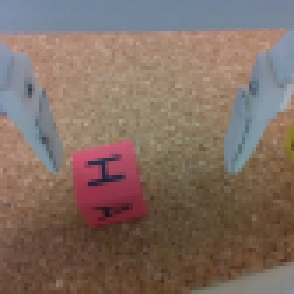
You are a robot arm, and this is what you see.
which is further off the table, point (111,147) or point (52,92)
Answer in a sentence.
Point (111,147) is higher.
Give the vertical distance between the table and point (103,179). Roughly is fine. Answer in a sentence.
It's 0.03 m up.
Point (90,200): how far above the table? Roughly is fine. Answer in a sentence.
It's 0.03 m up.
